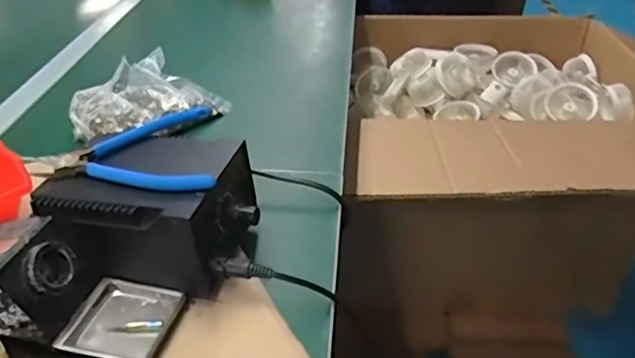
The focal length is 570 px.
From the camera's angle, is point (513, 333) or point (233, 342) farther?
point (513, 333)

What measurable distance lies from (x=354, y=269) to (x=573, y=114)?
1.751ft

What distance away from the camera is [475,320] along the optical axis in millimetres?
1097

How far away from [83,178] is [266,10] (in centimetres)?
81.3

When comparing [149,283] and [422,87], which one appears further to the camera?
[422,87]

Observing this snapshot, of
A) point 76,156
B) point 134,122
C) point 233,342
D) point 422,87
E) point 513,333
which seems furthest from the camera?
point 422,87

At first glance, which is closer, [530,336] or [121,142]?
[121,142]

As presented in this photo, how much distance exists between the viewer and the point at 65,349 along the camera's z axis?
0.394m

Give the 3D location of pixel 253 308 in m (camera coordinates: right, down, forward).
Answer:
(-0.050, 0.100, 0.440)

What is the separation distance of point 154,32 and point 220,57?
0.147m

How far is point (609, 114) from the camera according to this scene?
112.5 cm

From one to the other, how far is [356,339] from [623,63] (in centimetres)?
80.2

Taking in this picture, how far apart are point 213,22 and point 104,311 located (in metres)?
0.871

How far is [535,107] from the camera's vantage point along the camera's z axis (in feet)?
3.834

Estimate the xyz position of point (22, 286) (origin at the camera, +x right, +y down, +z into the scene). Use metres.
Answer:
(-0.198, 0.072, 0.383)

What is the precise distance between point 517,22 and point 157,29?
0.794 meters

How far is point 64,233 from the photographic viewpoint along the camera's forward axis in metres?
0.436

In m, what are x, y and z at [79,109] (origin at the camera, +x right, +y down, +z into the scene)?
(-0.269, -0.079, 0.645)

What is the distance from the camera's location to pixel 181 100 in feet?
2.202

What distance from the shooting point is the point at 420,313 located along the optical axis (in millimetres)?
1106

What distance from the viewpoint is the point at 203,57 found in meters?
1.209

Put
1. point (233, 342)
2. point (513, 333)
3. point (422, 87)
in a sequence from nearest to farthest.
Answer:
1. point (233, 342)
2. point (513, 333)
3. point (422, 87)

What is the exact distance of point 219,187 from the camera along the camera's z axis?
1.470 ft
